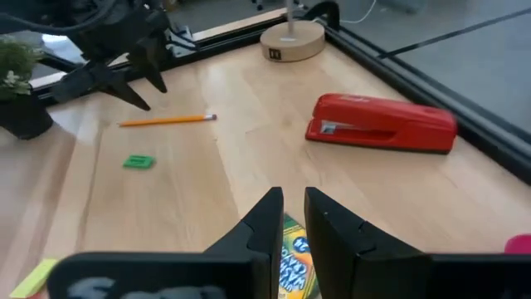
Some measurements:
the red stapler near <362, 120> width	0.059 m
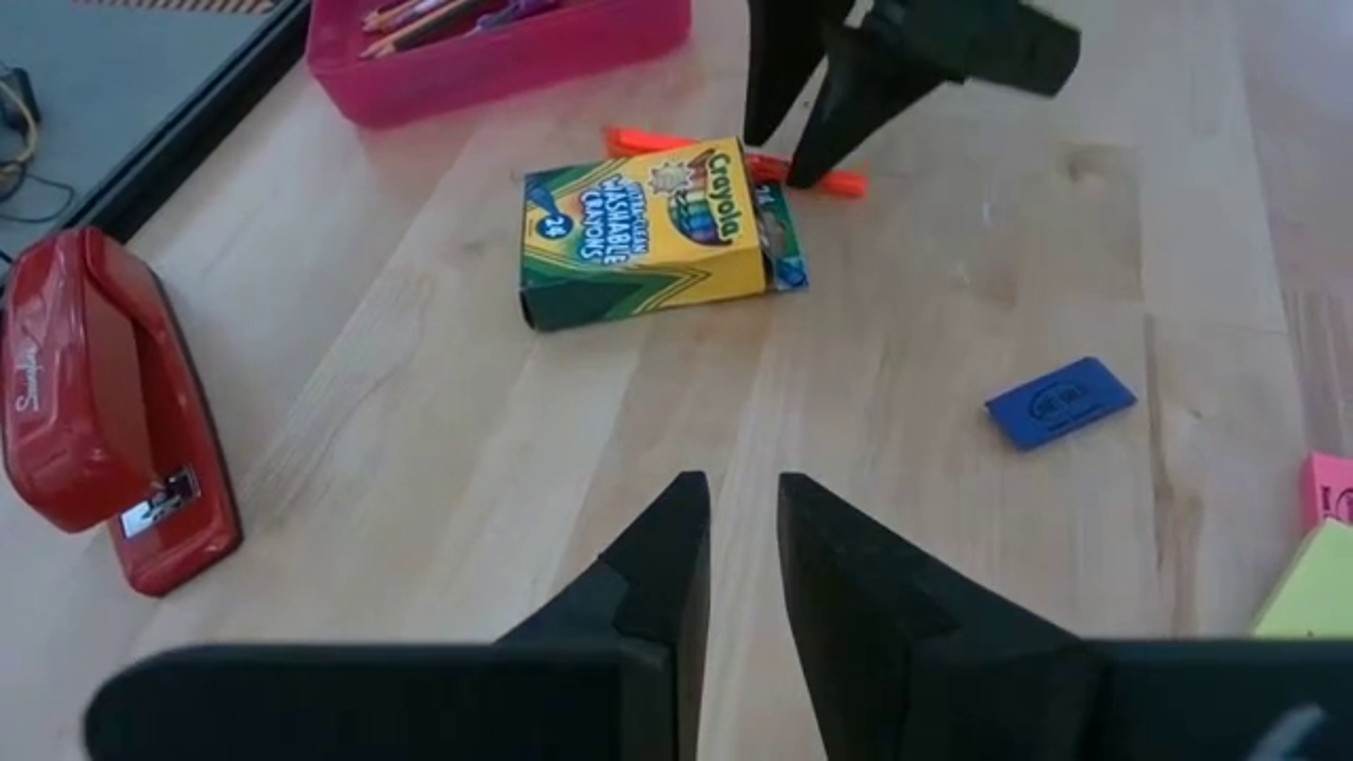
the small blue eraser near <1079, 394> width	0.021 m
